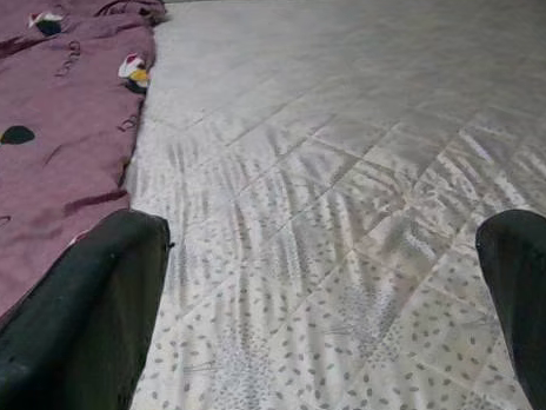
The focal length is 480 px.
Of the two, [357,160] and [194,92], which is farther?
[194,92]

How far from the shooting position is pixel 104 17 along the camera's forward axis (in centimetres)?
106.2

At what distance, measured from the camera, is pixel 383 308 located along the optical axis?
52.4 centimetres

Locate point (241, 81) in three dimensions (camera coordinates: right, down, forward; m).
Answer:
(-0.060, -0.238, 0.929)

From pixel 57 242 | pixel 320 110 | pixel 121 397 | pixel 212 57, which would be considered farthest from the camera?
pixel 212 57

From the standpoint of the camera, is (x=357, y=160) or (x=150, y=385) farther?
(x=357, y=160)

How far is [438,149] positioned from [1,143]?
26.73 inches

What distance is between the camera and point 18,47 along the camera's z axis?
3.194 feet

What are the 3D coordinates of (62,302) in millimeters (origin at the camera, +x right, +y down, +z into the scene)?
(-28, 13, 65)

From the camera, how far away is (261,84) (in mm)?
919

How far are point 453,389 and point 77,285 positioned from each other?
1.515 feet

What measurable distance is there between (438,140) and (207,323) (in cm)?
47.9

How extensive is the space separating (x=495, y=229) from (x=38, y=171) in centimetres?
71.4

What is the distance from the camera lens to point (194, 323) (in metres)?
0.52

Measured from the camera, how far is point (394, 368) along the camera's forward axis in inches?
18.53

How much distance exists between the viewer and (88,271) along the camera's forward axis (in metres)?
0.07

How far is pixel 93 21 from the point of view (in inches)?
41.21

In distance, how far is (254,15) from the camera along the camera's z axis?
3.926ft

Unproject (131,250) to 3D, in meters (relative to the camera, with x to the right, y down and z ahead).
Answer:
(-0.023, 0.007, 0.080)

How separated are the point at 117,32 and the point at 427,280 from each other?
84.1 cm

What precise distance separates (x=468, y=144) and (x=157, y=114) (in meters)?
0.53

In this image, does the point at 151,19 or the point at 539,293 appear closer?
the point at 539,293

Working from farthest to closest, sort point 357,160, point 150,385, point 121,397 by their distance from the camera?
point 357,160 → point 150,385 → point 121,397
